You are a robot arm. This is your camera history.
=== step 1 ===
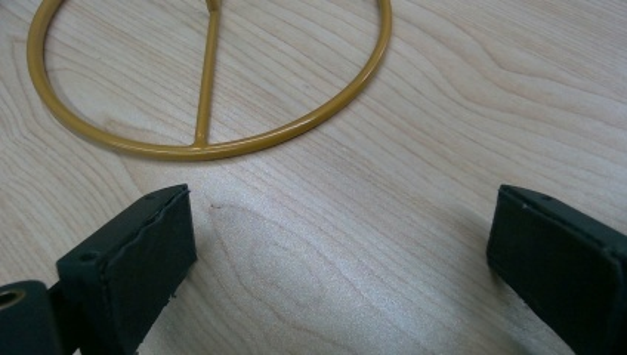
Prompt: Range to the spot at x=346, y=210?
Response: 105 millimeters

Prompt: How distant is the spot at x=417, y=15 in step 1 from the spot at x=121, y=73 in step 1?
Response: 134 millimeters

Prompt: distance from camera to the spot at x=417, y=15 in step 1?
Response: 150 millimeters

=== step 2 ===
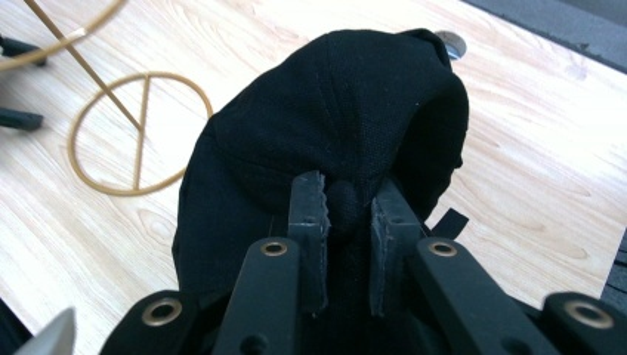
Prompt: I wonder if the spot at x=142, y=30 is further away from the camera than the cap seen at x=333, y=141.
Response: yes

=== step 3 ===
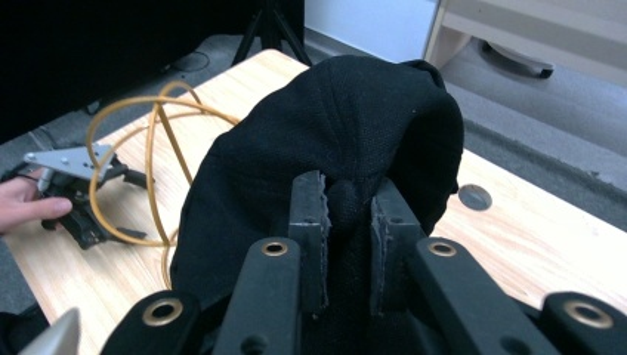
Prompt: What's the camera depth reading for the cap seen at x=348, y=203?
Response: 92 millimeters

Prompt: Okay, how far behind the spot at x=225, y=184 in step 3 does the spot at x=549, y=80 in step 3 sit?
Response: 1540 millimeters

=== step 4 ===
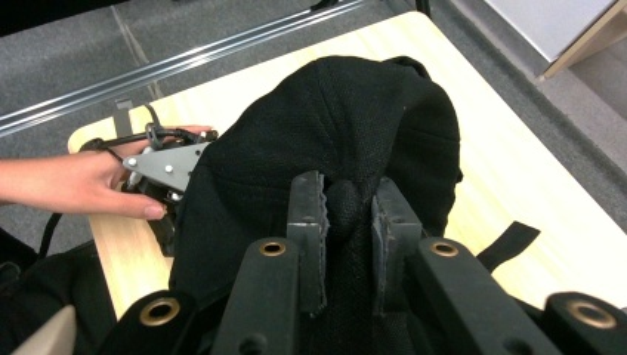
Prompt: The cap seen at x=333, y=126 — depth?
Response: 117 millimeters

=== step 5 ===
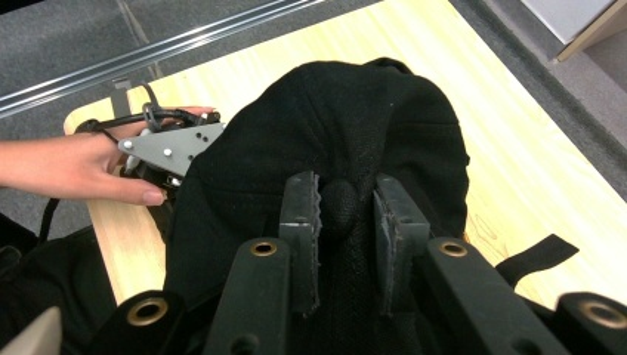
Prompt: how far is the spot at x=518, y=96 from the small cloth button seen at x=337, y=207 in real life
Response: 489 millimeters

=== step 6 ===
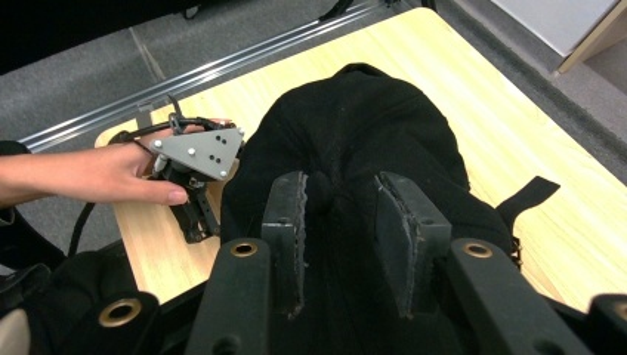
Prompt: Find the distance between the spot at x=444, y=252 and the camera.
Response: 73 millimeters

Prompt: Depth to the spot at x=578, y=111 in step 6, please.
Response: 1236 millimeters

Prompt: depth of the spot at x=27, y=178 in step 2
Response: 339 millimeters

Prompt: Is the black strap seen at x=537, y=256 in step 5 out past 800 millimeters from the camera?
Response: no

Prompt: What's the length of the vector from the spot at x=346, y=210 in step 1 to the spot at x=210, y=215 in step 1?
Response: 44 millimeters

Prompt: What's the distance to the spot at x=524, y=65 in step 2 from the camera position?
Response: 391 millimeters

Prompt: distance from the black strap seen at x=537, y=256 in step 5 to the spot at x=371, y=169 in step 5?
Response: 385 millimeters

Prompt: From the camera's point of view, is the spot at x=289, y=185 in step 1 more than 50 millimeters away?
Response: yes

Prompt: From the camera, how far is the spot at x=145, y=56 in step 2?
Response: 405 millimeters

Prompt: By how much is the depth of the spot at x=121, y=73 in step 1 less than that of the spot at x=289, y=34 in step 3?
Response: 1393 millimeters

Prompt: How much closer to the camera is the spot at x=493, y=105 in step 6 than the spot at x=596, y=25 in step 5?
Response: 644 millimeters

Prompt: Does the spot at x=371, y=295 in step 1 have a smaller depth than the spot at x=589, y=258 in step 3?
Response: yes

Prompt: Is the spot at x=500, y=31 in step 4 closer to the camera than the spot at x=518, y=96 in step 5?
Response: no

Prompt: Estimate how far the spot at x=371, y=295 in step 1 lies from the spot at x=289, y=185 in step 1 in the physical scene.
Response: 43 millimeters

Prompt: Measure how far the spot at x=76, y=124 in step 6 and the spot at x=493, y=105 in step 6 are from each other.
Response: 1341 millimeters

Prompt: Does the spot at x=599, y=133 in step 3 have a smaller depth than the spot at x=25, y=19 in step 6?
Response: no

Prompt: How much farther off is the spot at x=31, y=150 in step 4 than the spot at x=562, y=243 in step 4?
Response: 668 millimeters

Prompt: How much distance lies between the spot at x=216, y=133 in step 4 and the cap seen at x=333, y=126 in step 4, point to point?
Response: 270 millimeters

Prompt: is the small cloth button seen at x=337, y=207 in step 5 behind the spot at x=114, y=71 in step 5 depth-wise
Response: no

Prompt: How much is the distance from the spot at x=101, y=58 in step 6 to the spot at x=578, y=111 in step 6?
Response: 1935 millimeters

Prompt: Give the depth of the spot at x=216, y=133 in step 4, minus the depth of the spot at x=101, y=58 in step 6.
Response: -976 millimeters

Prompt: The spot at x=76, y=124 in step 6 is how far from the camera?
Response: 1176 millimeters

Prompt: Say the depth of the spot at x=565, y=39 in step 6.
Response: 1224 millimeters

